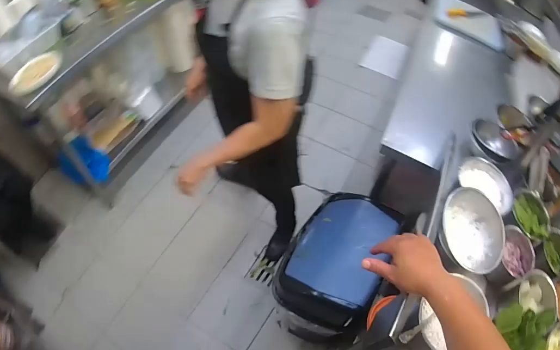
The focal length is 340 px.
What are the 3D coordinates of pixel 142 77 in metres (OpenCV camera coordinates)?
(-0.802, -0.614, 1.856)

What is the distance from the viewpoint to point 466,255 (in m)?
0.644

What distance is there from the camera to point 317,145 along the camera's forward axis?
2.032 meters

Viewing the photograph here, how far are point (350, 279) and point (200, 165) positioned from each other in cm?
50.3

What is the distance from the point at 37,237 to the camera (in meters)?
1.537

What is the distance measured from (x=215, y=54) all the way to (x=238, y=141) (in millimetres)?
235

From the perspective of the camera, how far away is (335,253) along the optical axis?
0.929 metres

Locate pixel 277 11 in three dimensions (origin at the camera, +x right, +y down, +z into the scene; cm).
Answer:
(0.5, -32.9, 62.1)

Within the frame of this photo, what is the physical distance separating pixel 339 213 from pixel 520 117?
765mm

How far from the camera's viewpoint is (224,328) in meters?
1.397

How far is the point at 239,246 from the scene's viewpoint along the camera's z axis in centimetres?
163.0

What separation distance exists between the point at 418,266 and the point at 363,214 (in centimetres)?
53.9

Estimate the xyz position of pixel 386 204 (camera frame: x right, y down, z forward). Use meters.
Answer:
(0.354, 0.087, 1.067)

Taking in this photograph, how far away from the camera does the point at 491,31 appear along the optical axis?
56.70 inches

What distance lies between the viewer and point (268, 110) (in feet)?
2.426

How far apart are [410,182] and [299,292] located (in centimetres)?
46.2

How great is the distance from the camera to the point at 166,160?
188.3 centimetres
